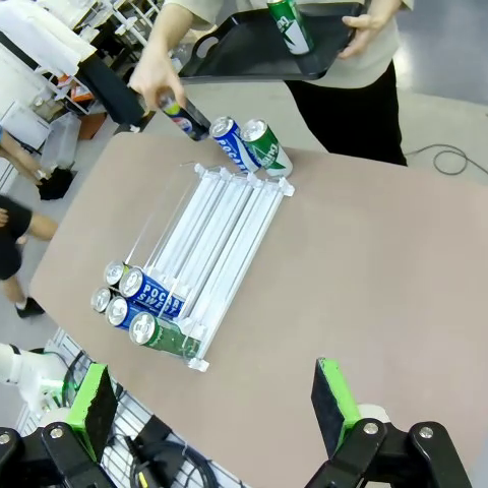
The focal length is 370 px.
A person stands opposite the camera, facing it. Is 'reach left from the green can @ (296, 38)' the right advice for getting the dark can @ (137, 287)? no
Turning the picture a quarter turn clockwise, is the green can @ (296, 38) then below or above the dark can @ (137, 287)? below
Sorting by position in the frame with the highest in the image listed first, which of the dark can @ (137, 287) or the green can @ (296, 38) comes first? the green can
